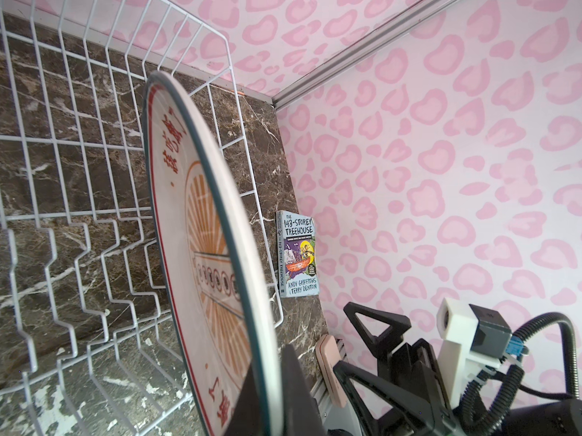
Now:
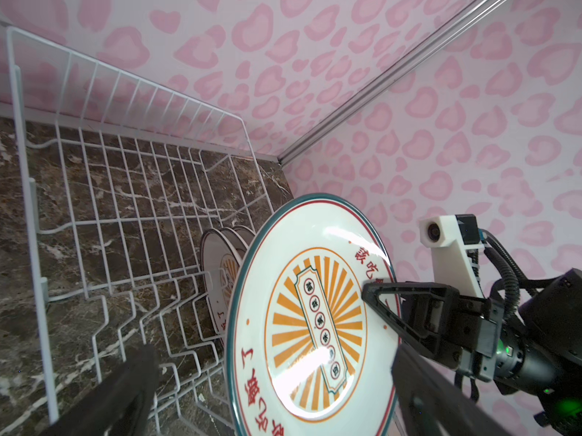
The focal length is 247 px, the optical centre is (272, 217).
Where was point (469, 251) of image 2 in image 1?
moved
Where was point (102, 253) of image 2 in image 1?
[29, 179]
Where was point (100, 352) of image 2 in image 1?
[25, 289]
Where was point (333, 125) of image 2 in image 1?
[339, 68]
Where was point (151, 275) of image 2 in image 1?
[95, 212]
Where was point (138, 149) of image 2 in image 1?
[87, 55]
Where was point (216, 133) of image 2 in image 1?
[197, 55]
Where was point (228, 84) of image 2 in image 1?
out of view
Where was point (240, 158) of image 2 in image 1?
[226, 91]
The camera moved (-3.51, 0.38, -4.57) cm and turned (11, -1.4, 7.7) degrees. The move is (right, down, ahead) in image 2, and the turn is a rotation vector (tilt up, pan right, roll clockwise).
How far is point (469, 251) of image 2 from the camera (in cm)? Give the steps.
Match in image 1: it moved, so can't triangulate
Depth ≈ 26.1 cm
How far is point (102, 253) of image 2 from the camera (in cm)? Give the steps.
Match in image 1: (29, 179)
Lens distortion: small
Without the rotation = (29, 179) rotated by (-11, 1.4, -7.7) degrees = (41, 259)
Parallax in x = 41 − 102 = -61 px
Pixels from centre = 41 − 272 = -231 px
Depth = (focal length × move right − pixels from centre × move ahead) ÷ parallax = (247 × (-3.51) − (-231) × (-4.57)) ÷ (-61) = (-866.97 − 1055.67) ÷ (-61) = -1922.64 ÷ (-61) = 31.5 cm
